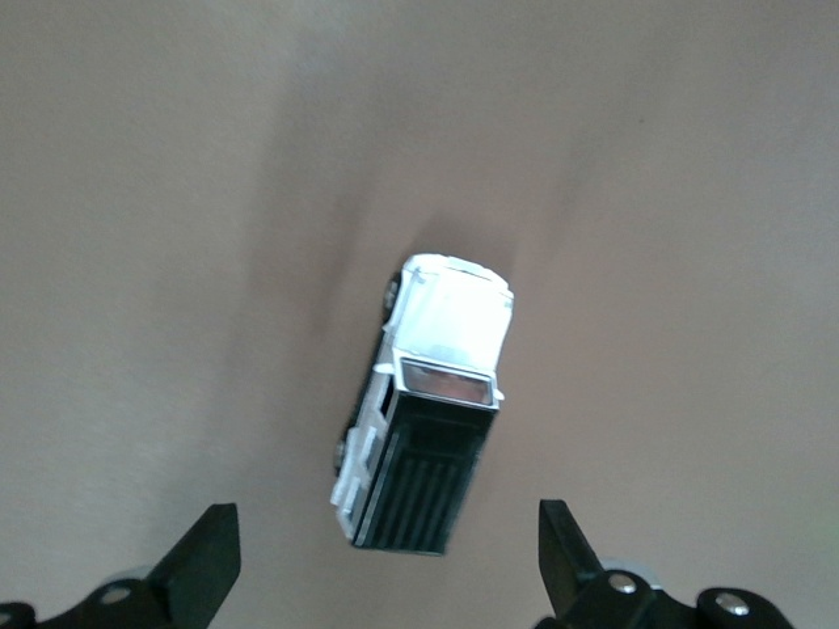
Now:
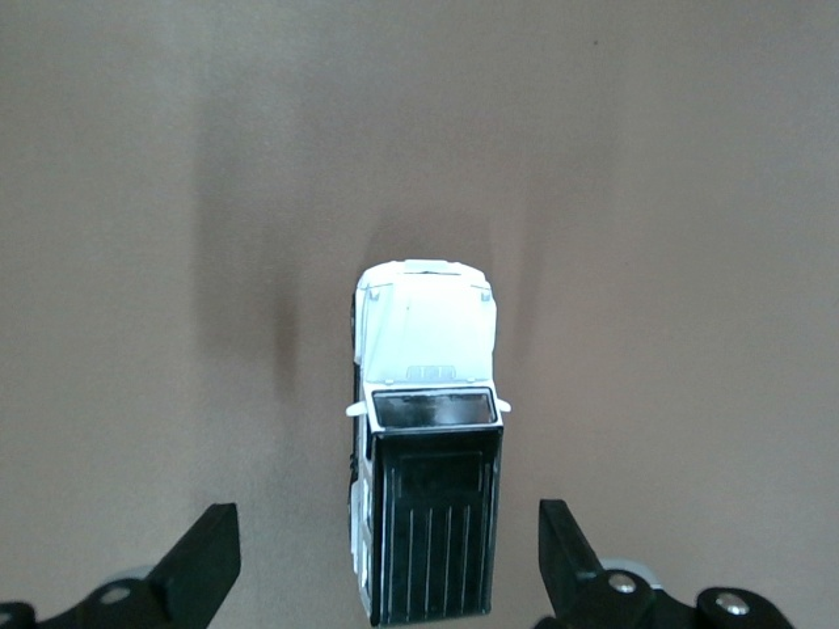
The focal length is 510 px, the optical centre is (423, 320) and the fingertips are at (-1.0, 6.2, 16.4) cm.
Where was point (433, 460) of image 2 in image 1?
[438, 424]
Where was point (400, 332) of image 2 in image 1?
[435, 314]
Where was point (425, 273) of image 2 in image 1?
[464, 272]
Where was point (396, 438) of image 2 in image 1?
[415, 399]
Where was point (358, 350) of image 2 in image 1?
[393, 320]
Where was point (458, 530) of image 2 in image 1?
[440, 483]
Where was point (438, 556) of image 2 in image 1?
[419, 500]
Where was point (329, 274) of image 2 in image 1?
[378, 250]
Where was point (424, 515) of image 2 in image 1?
[418, 466]
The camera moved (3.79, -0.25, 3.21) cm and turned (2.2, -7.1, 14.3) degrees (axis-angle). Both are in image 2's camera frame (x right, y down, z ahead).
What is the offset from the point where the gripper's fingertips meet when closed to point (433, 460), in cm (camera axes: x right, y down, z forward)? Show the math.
In image 1: (438, 424)
Lens distortion: small
Corrected for the turn = (438, 424) rotated by (-2.2, 7.1, -14.3) degrees = (530, 431)
Shift in x = 530 - 433 = 97 px
Pixels from centre = 530 - 423 = 107 px
Depth = (focal length * move right - pixels from centre * move ahead) / shift = (510 * 3.79 - 107 * 3.21) / 97 = (1932.9 - 343.47) / 97 = 1589.43 / 97 = 16.4 cm
Right of the camera = (x - centre x) * depth / focal length = (433 - 423) * 16.4 / 510 = 0.3 cm
Down from the camera = (y - centre y) * depth / focal length = (460 - 320) * 16.4 / 510 = 4.5 cm
Offset = (right, down, depth) - fingertips = (0.3, 4.5, 16.4) - (-1.0, 6.2, 16.4) = (1.3, -1.7, 0.0) cm
Is that point where the fingertips would close? maybe
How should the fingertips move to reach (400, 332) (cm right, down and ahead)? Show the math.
In image 1: (435, 314)
Lens distortion: small
Corrected for the turn = (435, 314) rotated by (-2.2, 7.1, -14.3) degrees = (499, 323)
Shift in x = 499 - 400 = 99 px
Pixels from centre = 499 - 423 = 76 px
Depth = (focal length * move right - pixels from centre * move ahead) / shift = (510 * 3.79 - 76 * 3.21) / 99 = (1932.9 - 243.96) / 99 = 1688.94 / 99 = 17.1 cm
Right of the camera = (x - centre x) * depth / focal length = (400 - 423) * 17.1 / 510 = -0.8 cm
Down from the camera = (y - centre y) * depth / focal length = (332 - 320) * 17.1 / 510 = 0.4 cm
Offset = (right, down, depth) - fingertips = (-0.8, 0.4, 17.1) - (-1.0, 6.2, 16.4) = (0.2, -5.8, 0.7) cm
Is that point where the fingertips would close? no
